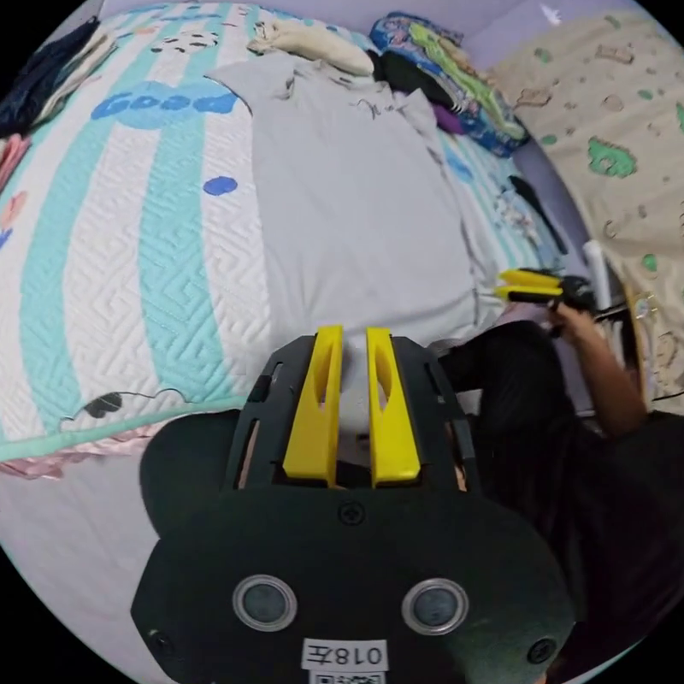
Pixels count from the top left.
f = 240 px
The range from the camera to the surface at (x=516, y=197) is 799 mm.
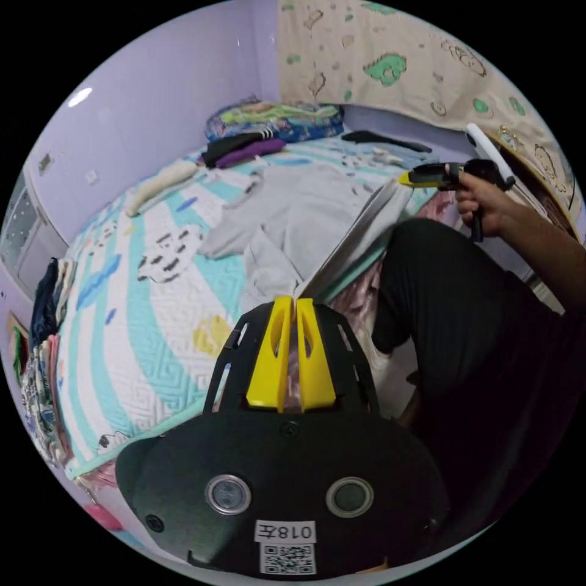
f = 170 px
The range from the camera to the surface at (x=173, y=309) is 293 mm.
